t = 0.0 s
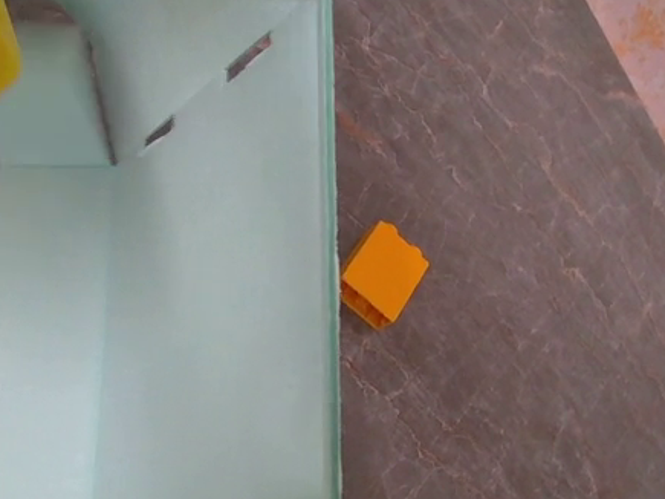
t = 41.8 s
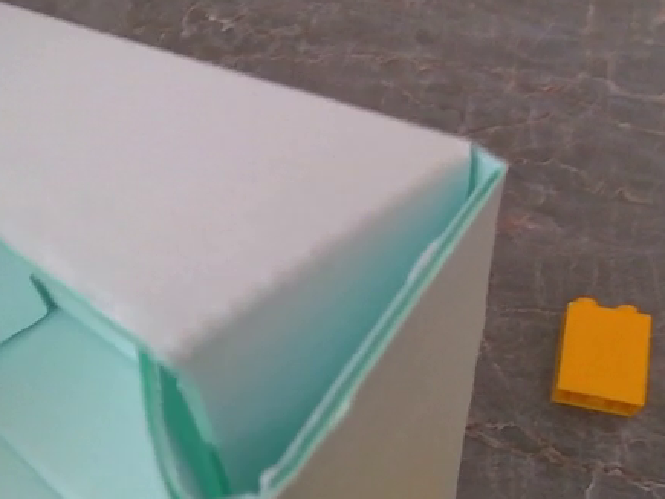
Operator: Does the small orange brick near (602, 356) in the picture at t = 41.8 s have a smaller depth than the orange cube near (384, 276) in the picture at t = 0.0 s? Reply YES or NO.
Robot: YES
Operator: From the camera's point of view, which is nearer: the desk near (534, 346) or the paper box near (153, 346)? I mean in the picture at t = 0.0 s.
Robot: the paper box
